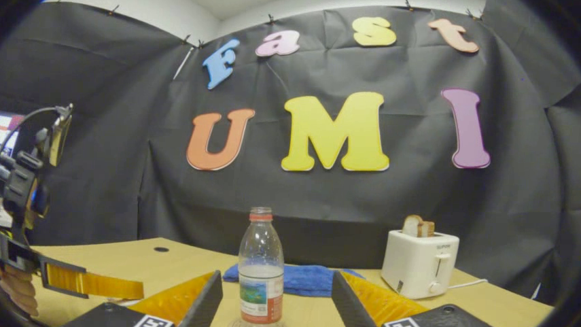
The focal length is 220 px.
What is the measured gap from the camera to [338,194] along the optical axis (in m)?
0.667

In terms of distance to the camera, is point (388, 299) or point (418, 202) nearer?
point (388, 299)

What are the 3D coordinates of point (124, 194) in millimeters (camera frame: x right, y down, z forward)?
(-791, 138, 850)

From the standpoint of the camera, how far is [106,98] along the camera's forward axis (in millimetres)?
847

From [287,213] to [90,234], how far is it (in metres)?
0.901

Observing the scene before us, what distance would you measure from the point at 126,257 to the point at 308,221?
590 mm

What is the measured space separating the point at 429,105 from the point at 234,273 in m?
0.787

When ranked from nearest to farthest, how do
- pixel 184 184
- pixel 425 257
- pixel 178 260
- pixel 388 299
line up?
pixel 388 299
pixel 425 257
pixel 178 260
pixel 184 184

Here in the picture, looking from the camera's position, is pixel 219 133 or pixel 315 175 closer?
pixel 315 175

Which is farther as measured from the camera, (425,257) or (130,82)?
(130,82)

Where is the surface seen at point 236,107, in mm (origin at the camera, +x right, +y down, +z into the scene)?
(-236, -291, 963)

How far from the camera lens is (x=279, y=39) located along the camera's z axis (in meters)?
1.033

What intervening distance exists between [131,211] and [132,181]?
169 millimetres

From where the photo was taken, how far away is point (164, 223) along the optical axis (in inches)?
35.88

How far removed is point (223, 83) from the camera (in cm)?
107.6

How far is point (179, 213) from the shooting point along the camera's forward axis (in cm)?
88.7

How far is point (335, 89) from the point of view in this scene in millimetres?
783

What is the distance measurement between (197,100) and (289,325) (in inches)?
47.94

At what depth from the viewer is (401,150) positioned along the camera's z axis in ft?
2.037

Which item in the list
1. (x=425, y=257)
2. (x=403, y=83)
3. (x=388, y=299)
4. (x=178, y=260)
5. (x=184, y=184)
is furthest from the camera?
(x=184, y=184)

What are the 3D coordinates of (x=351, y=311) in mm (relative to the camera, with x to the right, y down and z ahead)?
(34, 85, 89)

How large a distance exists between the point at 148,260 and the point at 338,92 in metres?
0.883

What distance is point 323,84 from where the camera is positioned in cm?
81.0
